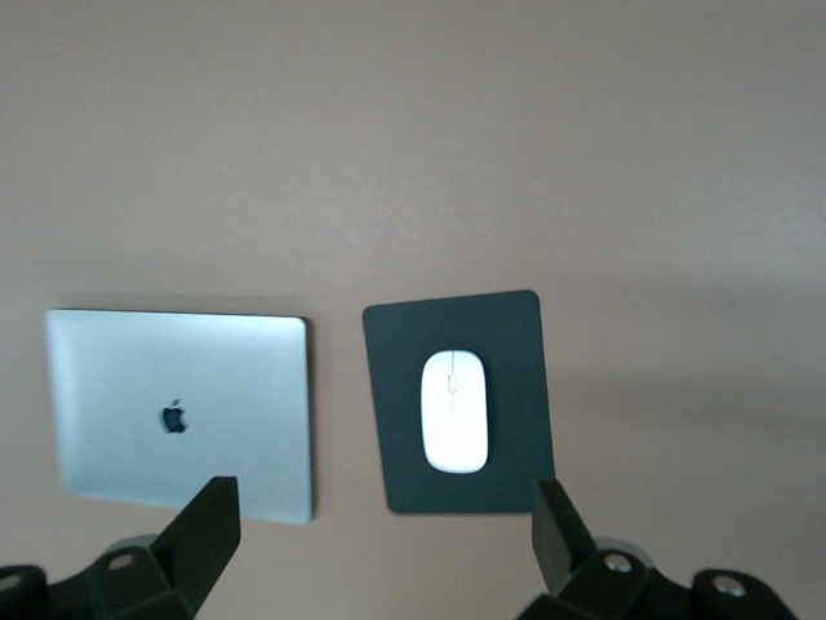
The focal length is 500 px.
Prompt: If you covered the right half of this photo with your hand, would most of the silver laptop still be visible?
Response: yes

Prompt: If the white mouse were spun around to face directly toward the silver laptop, which side of the picture would it be facing, right or left?
Response: left

Prompt: Would a sleeve tailored to the silver laptop be too loose on the white mouse?
Response: yes

